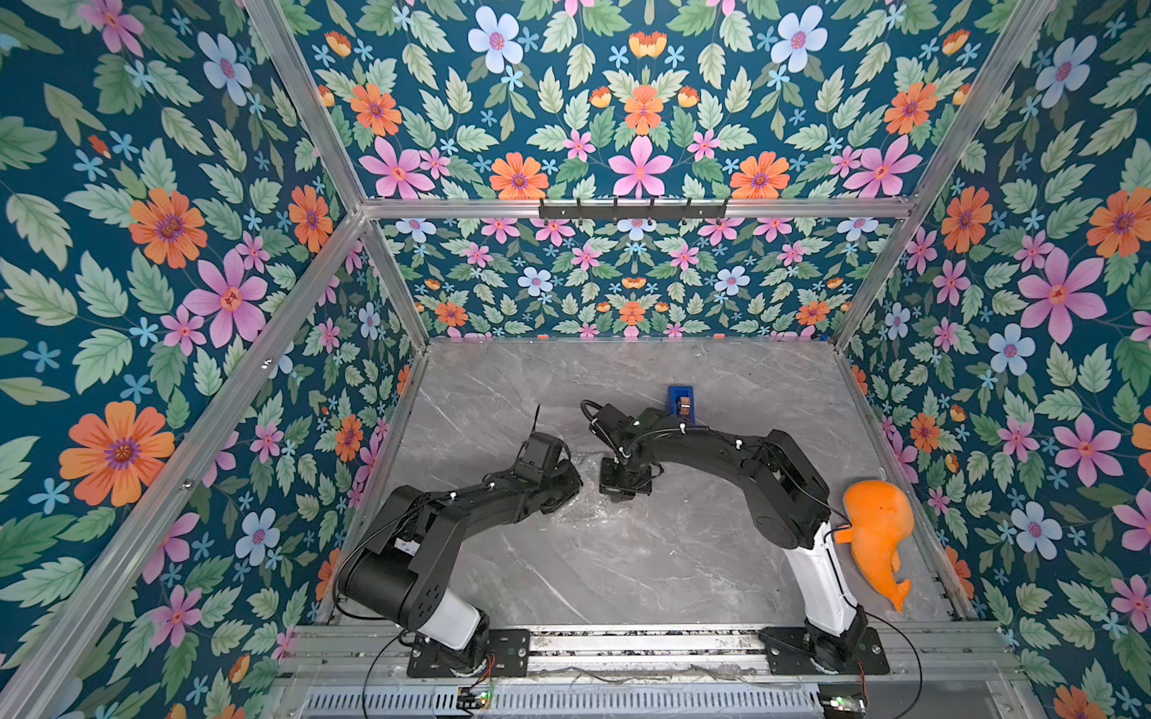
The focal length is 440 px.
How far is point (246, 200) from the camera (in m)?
0.684
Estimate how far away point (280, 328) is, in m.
0.709
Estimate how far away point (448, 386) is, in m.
1.129
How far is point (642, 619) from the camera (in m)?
0.792
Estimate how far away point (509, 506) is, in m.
0.633
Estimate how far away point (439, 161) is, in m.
0.882
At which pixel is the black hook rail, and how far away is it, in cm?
(615, 211), 93.6 cm
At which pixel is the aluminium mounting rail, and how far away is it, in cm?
(310, 654), 76.7 cm
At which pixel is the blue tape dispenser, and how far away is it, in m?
(684, 399), 1.008 m
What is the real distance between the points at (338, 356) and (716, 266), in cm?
88.1
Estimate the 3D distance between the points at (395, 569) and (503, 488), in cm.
20.3
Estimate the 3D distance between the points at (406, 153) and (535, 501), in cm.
72.7
